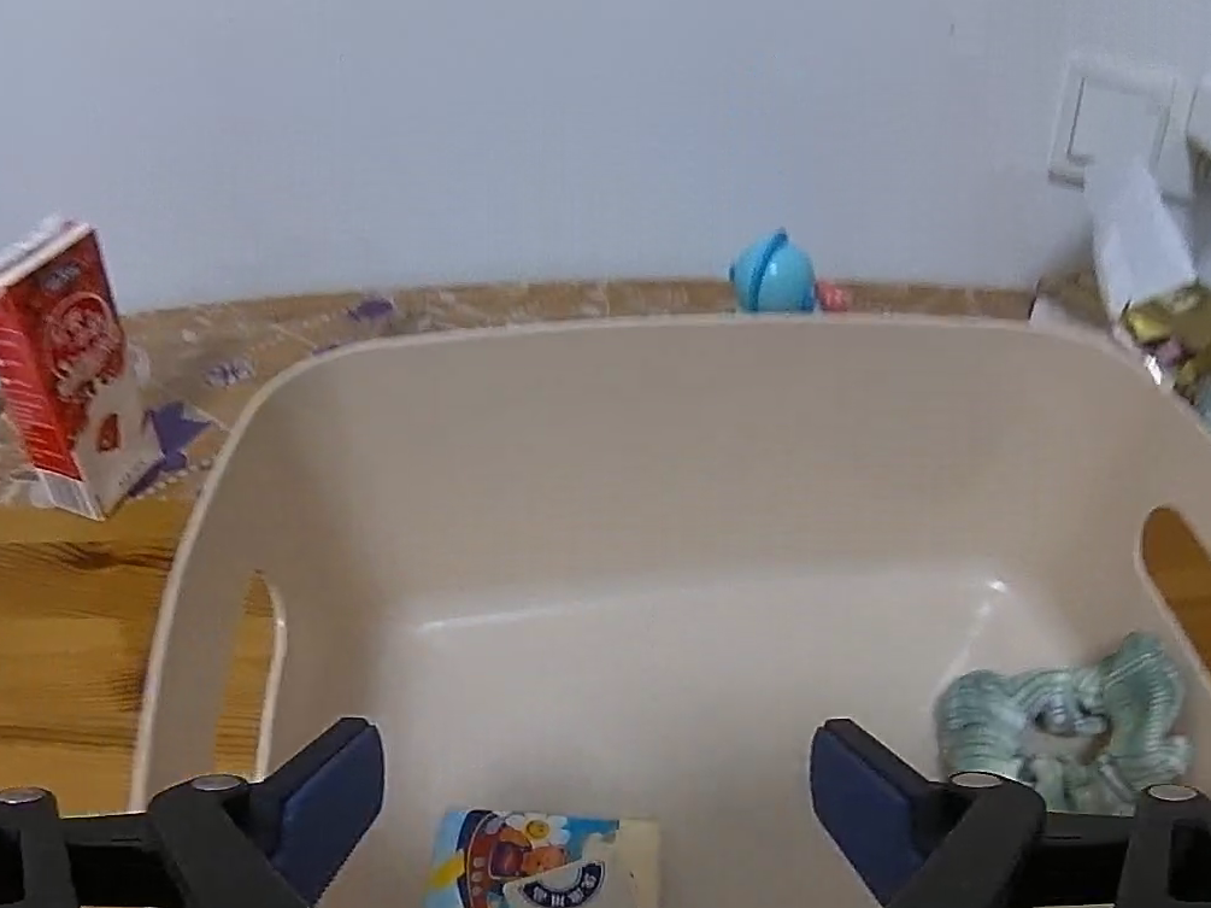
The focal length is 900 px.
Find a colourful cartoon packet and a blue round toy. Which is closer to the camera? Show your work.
Colourful cartoon packet: pixel (524, 871), depth ≈ 23.6 cm
Blue round toy: pixel (771, 274), depth ≈ 45.1 cm
Comparison: 23.6 < 45.1
Closer to the camera: colourful cartoon packet
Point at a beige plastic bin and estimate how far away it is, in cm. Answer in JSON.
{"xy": [723, 382], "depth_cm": 29.3}
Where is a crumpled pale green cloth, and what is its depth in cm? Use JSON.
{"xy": [1060, 720], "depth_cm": 26.8}
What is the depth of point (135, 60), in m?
0.43
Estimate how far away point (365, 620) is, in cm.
31.6
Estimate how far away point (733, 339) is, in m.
0.28
